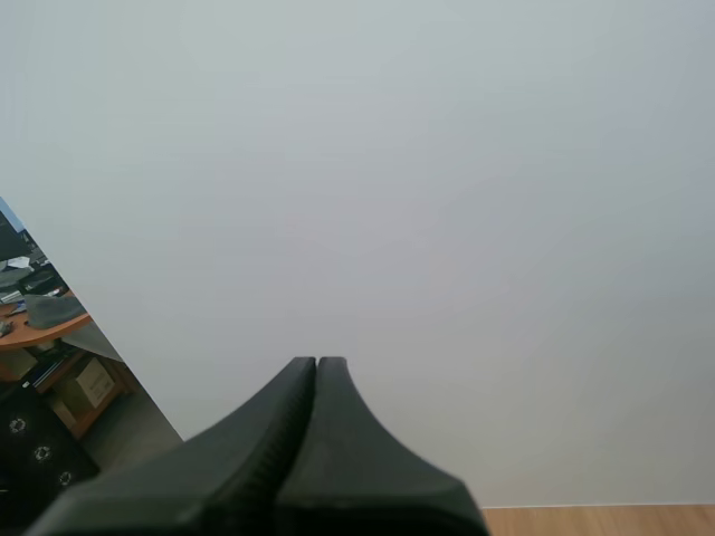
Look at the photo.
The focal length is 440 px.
| the surface at [593, 329] camera distance | 43.6 centimeters |
| more distant of the surface at [5, 295] / the surface at [687, 225] | the surface at [5, 295] |
| the surface at [513, 485] to the surface at [418, 472] depth separation | 52.1 centimeters |
| line length the surface at [593, 329] to the surface at [418, 472] | 43.8 centimeters |
| est. distance the surface at [513, 485] to the surface at [331, 190] | 47.0 centimeters |
| sensor-to-surface at [431, 182] distance | 38.1 centimeters |
| measured distance the surface at [5, 295] to the surface at [431, 182] | 232.5 centimeters |
| the surface at [331, 190] z-depth | 39.9 centimeters |
